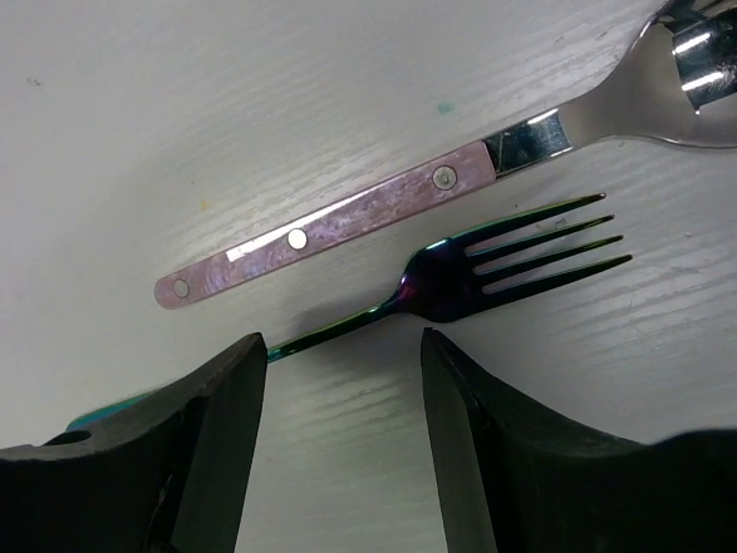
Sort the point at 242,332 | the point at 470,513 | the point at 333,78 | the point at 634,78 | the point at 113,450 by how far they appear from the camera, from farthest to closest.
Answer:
the point at 242,332 > the point at 333,78 > the point at 634,78 > the point at 470,513 > the point at 113,450

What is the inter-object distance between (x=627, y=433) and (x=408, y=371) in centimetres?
6.4

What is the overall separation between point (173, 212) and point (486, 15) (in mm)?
111

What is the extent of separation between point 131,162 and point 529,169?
126mm

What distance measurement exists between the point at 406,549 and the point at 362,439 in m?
0.04

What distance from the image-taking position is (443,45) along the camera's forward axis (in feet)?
0.43

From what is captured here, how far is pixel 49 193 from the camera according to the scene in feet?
0.57

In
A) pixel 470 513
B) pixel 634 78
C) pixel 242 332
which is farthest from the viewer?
pixel 242 332

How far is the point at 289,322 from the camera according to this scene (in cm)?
16.1

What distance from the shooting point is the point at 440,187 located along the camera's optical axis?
0.456 feet

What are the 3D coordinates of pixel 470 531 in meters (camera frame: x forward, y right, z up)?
(0.092, 0.019, -0.047)

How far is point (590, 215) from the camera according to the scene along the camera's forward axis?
13.1cm

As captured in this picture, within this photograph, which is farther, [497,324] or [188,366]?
[188,366]

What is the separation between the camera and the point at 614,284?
133 mm

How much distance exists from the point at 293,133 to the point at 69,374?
13.2 cm

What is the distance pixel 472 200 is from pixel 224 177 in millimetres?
77

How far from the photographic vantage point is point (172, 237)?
0.543 ft

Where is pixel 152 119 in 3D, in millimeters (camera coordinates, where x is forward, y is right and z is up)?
(158, -70, 51)

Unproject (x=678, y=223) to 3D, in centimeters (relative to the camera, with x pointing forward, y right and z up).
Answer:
(12.6, 7.9, 1.3)

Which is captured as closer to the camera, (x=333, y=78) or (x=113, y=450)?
(x=113, y=450)

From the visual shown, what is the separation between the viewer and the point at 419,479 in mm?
160

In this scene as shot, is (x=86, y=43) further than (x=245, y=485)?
Yes

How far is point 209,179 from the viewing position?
0.517 feet
